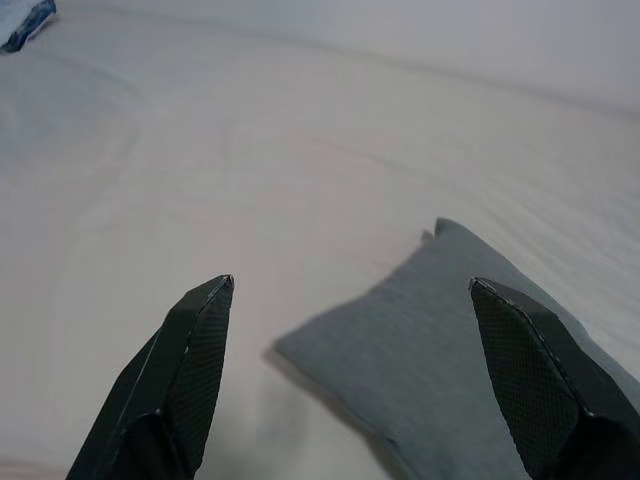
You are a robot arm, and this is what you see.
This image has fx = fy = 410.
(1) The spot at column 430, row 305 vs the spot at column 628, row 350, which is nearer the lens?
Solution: spot at column 430, row 305
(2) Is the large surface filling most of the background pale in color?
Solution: Yes, the background surface is pale.
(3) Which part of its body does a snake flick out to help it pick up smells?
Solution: A snake flicks out its tongue to help it pick up smells.
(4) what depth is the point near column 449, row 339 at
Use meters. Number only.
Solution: 0.319
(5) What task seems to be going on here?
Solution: Handling a piece of gray fabric
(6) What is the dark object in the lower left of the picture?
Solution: A gripper finger
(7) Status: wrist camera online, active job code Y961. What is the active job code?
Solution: The active job code is Y961.
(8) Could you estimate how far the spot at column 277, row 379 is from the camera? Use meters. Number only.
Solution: 0.355
